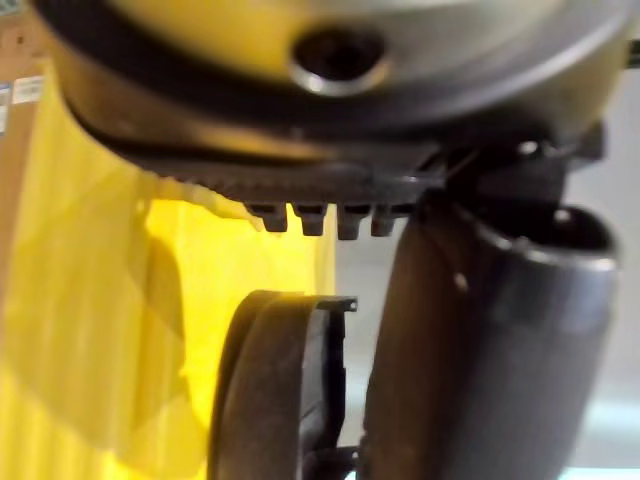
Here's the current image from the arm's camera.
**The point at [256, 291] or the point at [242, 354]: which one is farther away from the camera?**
The point at [256, 291]

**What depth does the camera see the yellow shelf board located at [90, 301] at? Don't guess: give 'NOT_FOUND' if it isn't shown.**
3.9 inches

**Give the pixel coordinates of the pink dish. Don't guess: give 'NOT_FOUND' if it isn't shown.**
NOT_FOUND

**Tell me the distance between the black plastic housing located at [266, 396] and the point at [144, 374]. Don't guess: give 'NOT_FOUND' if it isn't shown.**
2.4 inches

